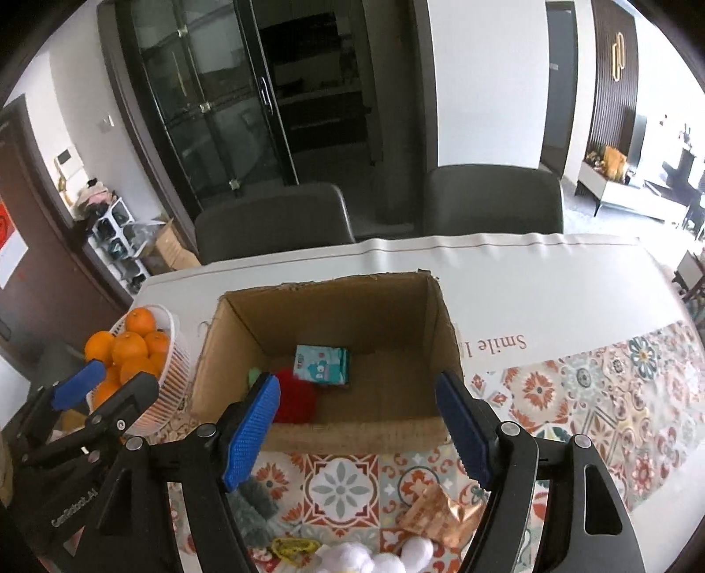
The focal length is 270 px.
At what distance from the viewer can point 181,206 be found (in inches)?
53.81

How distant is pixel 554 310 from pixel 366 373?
335 millimetres

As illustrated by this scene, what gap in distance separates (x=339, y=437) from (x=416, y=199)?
5.325ft

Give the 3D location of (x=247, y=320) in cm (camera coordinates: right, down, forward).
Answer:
(-13.3, 2.1, 31.4)

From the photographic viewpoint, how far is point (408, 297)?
0.281 metres

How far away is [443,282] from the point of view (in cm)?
44.7

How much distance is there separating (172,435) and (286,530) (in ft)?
0.782

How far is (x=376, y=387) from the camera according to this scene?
341 mm

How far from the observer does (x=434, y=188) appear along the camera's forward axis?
51.5 cm

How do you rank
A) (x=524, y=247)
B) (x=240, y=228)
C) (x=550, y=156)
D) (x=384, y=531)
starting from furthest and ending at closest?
1. (x=550, y=156)
2. (x=240, y=228)
3. (x=524, y=247)
4. (x=384, y=531)

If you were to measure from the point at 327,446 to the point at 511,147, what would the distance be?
146.8cm

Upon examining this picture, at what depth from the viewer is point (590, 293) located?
0.378 m

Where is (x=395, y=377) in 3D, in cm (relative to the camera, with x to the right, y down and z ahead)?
(5.1, 9.7, 34.5)

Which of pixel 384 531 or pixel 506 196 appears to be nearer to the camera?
pixel 384 531

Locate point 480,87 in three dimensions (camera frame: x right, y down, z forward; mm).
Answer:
(552, -961, 822)

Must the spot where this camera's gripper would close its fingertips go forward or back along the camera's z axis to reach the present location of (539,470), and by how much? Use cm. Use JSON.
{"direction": "back", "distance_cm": 7.0}

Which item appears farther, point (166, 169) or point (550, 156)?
point (550, 156)

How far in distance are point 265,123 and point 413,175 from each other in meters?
0.880

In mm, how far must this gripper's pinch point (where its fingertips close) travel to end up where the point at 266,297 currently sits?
188

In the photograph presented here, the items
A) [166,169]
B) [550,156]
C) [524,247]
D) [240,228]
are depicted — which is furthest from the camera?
[550,156]

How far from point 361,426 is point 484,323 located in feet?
0.947

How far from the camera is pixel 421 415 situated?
1.024 ft

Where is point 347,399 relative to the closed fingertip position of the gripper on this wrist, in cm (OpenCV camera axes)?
(-1.2, 8.8, 20.7)

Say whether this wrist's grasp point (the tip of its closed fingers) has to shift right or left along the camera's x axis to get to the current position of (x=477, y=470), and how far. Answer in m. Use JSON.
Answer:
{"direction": "right", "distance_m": 0.036}

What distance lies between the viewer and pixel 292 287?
276 millimetres

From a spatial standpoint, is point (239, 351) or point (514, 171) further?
point (514, 171)

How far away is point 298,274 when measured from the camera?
50.9 cm
